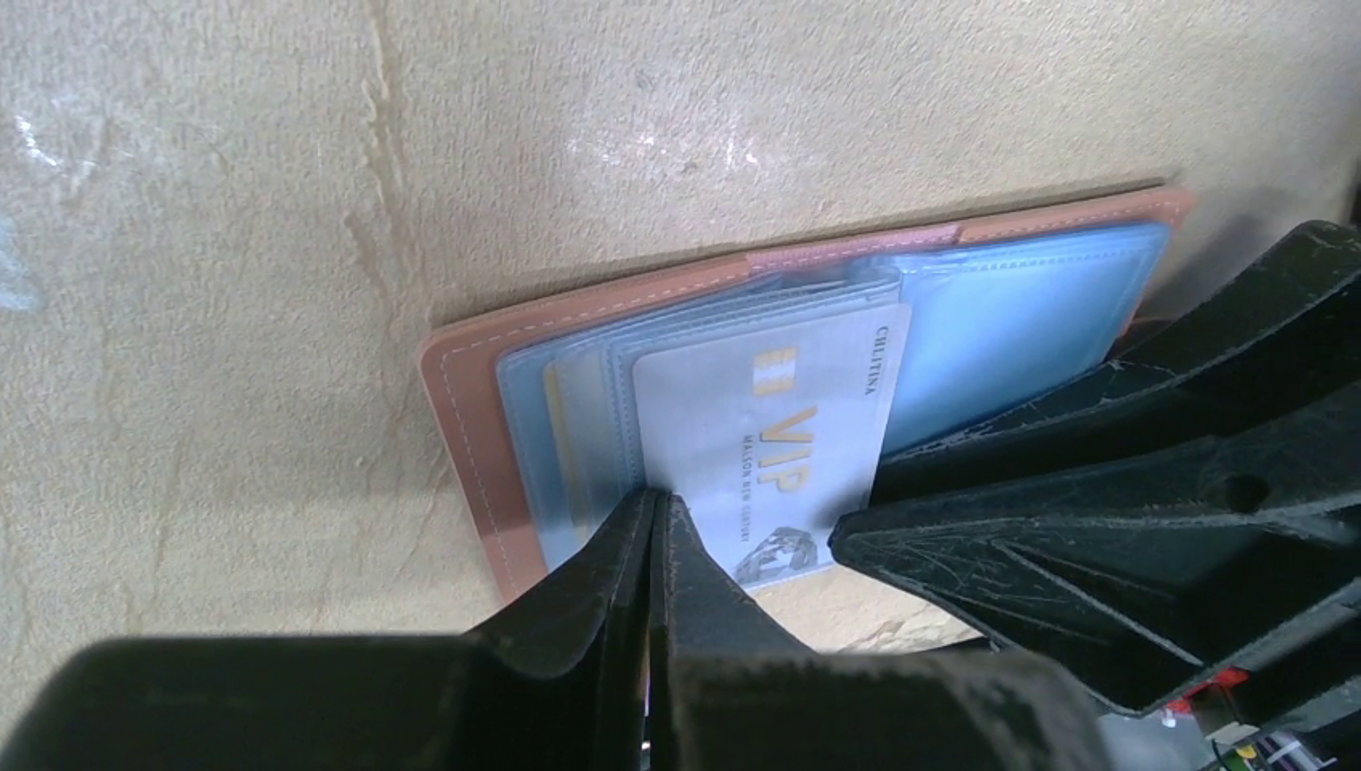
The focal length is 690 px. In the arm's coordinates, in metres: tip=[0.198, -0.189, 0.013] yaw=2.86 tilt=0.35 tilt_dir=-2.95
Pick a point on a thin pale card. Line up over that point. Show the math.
Thin pale card: pixel (763, 402)
Where the gripper would land: (642, 474)
Gap right in the image ~ 0.022 m
Gap up in the image ~ 0.023 m
Image right, in the arm's axes = (cos(yaw), sin(yaw)) = (cos(2.86), sin(2.86)) = (-0.961, 0.278)
Image up, in the arm's axes = (-sin(yaw), cos(yaw)) = (-0.278, -0.961)
Move = gap right * image right + gap up * image up = 0.022 * (-0.961, 0.278) + 0.023 * (-0.278, -0.961) = (-0.028, -0.016) m
New position = tip + move = (0.198, -0.189) + (-0.028, -0.016) = (0.170, -0.205) m
Distance to move = sqrt((-0.028)**2 + (-0.016)**2) = 0.032 m
Lined up to begin with (within 0.02 m)? 0.032 >= 0.02, so no
